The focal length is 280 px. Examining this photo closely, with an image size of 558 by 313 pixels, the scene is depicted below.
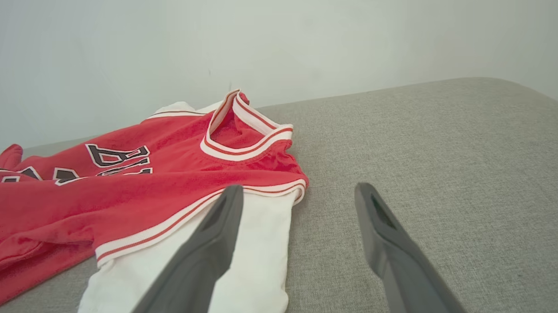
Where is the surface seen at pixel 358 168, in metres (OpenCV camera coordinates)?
(0.073, 0.011, 0.250)

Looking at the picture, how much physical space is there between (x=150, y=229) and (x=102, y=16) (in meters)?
0.521

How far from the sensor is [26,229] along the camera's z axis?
0.243 m

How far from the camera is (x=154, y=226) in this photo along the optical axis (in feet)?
0.731

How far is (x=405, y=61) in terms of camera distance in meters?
0.563

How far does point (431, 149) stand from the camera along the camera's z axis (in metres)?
0.256

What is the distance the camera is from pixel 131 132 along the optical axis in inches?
14.76

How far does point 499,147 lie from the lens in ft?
0.800

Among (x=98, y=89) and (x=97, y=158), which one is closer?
(x=97, y=158)

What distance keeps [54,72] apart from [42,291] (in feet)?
1.870

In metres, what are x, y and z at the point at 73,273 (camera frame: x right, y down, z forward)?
(-0.156, 0.089, 0.216)

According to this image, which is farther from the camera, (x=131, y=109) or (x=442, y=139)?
(x=131, y=109)

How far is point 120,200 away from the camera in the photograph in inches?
9.71

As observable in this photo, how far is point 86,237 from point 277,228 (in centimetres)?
14.9

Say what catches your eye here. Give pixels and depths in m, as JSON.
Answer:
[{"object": "white sleeve", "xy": [251, 300], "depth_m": 0.163}]

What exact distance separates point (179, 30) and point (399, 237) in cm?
60.0

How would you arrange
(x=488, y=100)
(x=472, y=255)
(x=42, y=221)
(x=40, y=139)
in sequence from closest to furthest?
(x=472, y=255) → (x=42, y=221) → (x=488, y=100) → (x=40, y=139)

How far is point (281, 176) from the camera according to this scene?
0.744ft
